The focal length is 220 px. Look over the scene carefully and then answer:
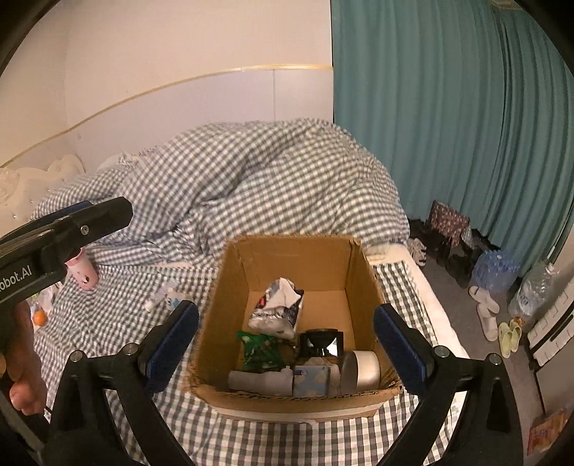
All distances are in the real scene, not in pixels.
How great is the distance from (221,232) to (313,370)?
13.75 inches

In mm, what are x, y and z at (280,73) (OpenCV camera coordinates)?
(-38, -916, 963)

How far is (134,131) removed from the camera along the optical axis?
3.558 ft

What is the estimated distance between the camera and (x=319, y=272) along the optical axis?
16.69 inches

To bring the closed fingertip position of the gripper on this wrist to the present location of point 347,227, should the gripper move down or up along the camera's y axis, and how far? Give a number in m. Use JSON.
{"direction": "up", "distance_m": 0.067}

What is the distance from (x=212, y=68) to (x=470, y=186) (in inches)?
82.26

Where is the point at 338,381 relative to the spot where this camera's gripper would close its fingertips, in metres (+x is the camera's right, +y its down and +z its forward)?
(0.075, 0.170, 0.142)

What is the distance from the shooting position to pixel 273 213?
46.7cm

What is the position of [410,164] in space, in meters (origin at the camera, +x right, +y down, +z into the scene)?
(0.879, -0.541, 1.337)

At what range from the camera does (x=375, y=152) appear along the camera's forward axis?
1281mm

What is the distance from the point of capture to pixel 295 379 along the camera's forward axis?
276mm

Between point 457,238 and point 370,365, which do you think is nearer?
point 370,365

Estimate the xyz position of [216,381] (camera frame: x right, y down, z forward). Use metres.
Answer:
(-0.093, 0.186, 0.240)

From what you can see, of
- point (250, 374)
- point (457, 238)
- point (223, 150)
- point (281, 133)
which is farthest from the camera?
point (457, 238)

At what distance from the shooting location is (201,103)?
104.3cm

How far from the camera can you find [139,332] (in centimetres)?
37.7

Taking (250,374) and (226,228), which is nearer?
(250,374)

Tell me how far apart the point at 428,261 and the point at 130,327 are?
1.67m

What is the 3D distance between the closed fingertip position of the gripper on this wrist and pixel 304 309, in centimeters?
31.5

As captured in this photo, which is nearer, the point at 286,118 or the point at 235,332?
the point at 235,332

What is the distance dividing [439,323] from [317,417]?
0.32 m

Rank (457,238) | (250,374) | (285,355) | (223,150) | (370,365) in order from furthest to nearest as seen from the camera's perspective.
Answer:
(457,238), (223,150), (285,355), (250,374), (370,365)

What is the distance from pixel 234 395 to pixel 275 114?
1.27 m

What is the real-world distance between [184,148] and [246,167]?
0.16 m

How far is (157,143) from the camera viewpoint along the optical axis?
115.7 centimetres

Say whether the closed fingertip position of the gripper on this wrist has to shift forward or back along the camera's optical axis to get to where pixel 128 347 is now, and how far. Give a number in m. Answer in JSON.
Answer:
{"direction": "back", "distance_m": 0.065}

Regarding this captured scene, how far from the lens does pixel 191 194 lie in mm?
465
